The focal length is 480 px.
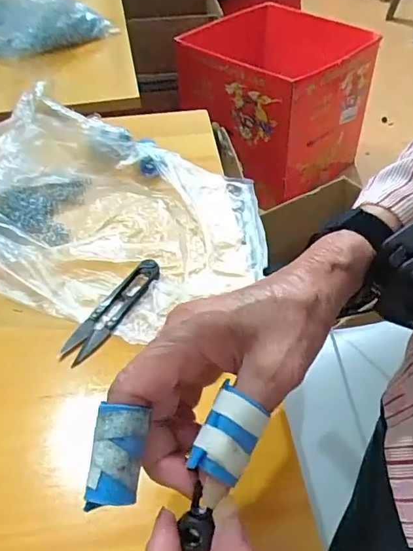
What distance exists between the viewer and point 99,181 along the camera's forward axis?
47.5 cm

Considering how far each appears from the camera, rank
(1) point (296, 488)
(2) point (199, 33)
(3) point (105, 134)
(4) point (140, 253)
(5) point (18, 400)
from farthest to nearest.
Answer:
(2) point (199, 33) > (3) point (105, 134) > (4) point (140, 253) > (5) point (18, 400) > (1) point (296, 488)

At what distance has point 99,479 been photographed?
0.622 feet

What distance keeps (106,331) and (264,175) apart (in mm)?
899

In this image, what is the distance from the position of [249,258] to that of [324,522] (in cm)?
21.7

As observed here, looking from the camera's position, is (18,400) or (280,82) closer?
(18,400)

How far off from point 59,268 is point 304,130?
2.860 ft

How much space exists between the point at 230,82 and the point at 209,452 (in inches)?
38.20

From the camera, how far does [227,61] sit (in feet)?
3.306

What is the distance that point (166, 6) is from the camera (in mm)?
1274

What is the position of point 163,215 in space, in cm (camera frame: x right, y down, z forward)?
(-4.0, -5.6, 44.5)

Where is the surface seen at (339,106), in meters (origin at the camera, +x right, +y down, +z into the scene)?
(0.326, -0.414, 1.145)

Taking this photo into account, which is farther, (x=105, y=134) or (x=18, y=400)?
(x=105, y=134)

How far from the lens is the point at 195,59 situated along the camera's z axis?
3.388 feet

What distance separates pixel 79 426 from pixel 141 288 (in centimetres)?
11.3

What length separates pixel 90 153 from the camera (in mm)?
477

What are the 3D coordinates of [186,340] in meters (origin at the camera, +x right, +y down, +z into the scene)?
(-0.008, 0.028, 0.205)

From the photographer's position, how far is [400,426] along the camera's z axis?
30.5cm

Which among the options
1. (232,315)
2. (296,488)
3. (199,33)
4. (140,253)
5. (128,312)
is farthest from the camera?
(199,33)

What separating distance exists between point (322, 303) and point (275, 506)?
12.3cm

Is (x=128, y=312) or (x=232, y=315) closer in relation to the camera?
(x=232, y=315)

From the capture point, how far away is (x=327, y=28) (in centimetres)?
116.8

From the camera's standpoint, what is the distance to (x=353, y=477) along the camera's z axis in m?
0.389
